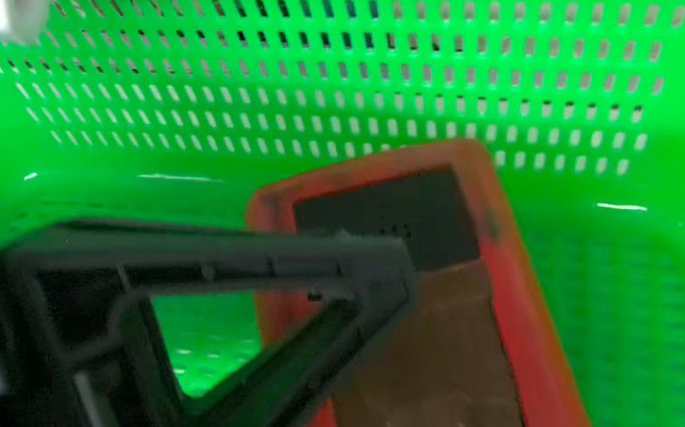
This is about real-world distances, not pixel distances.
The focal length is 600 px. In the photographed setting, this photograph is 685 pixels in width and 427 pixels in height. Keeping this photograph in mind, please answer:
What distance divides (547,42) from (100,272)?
0.469 ft

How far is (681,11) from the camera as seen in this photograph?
16.1 cm

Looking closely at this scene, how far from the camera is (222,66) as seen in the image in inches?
8.58

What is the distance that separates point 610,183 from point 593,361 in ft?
0.205

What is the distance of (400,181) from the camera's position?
7.75 inches

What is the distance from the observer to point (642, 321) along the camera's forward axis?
8.31 inches

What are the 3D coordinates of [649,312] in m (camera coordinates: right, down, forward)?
(0.114, 0.034, 0.212)

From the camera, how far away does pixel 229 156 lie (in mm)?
255

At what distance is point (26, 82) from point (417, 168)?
157 millimetres

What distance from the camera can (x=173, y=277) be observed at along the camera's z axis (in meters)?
0.111

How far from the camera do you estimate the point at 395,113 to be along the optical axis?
22.0 cm

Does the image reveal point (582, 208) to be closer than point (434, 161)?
No

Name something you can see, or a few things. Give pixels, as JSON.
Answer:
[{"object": "red multimeter", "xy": [461, 407]}]

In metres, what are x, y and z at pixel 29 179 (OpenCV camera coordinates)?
(-0.135, -0.014, 0.273)

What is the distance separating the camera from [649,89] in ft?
0.608

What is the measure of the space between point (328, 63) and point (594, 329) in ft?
0.431

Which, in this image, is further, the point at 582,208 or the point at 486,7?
the point at 582,208

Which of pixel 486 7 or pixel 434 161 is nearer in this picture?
pixel 486 7
